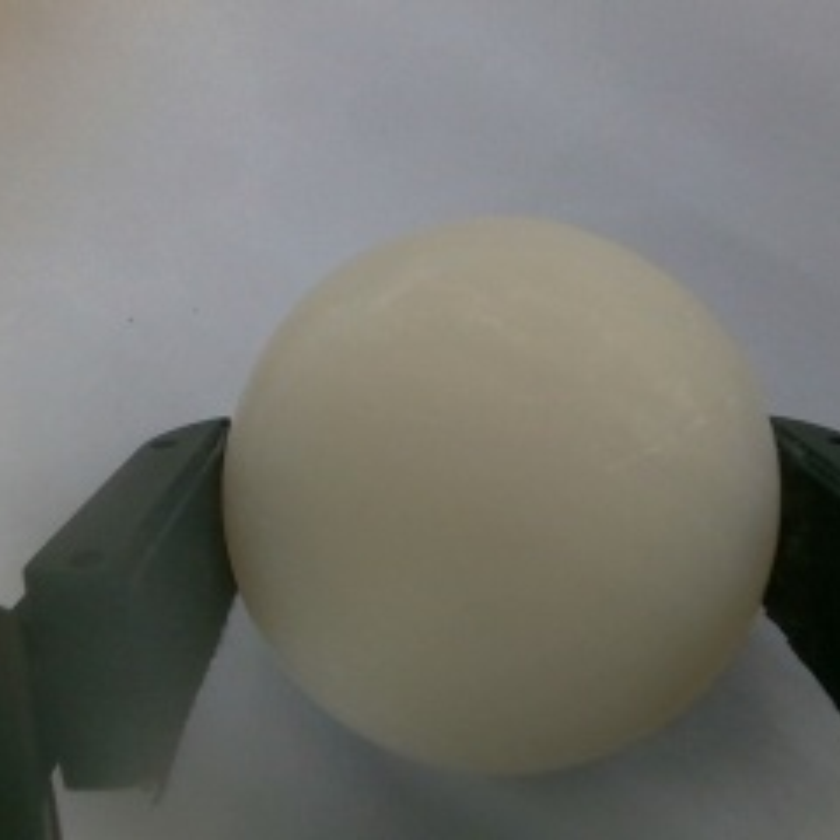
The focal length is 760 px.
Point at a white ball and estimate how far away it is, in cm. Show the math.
Pixel: (502, 456)
Edge pixels: (225, 497), (778, 497)
Size in pixels = 778 - 225 = 553 px
Real size: about 5.7 cm
Depth = focal length * real size / size in pixels = 760 * 5.7 / 553 = 7.8 cm
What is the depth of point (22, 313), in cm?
12.5
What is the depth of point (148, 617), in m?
0.067
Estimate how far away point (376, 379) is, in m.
0.074
